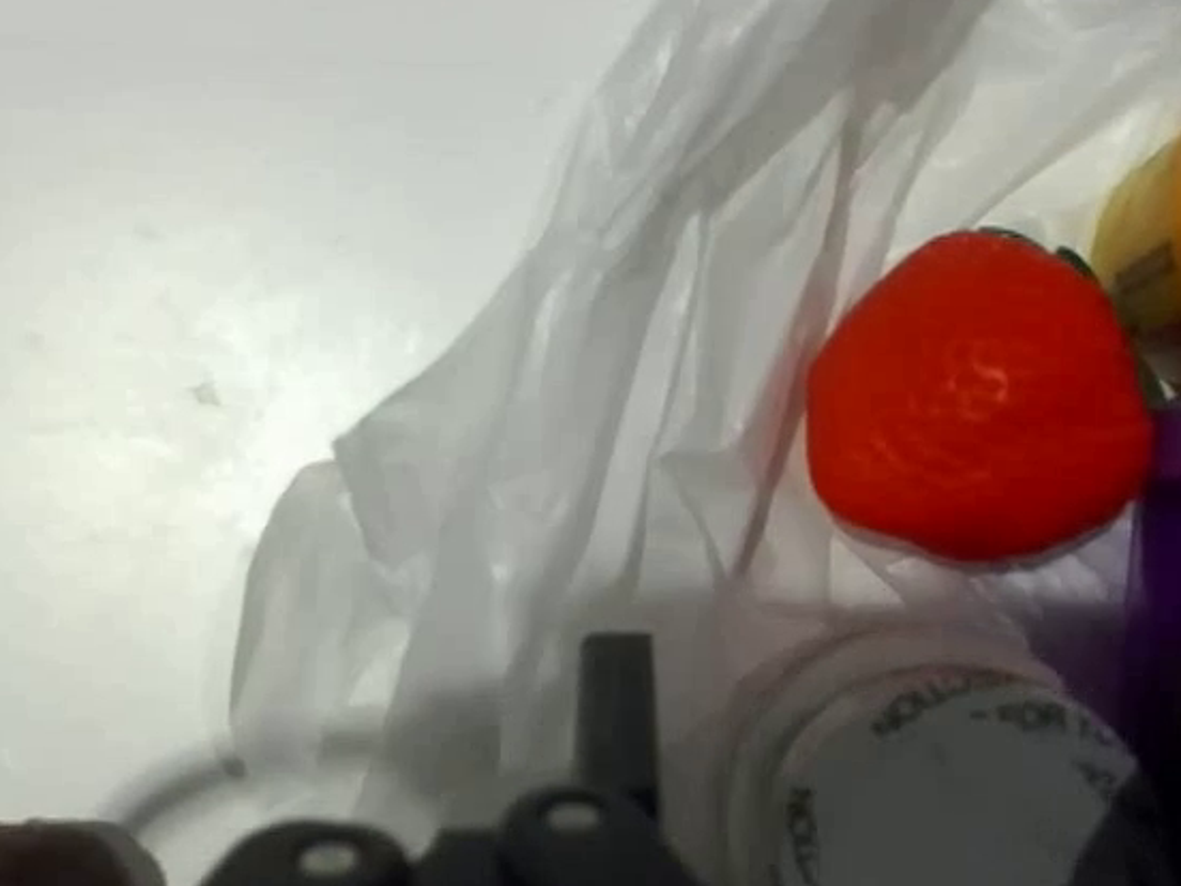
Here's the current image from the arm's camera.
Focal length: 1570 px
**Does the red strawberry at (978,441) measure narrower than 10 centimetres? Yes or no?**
Yes

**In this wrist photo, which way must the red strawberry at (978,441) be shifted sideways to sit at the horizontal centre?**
Left

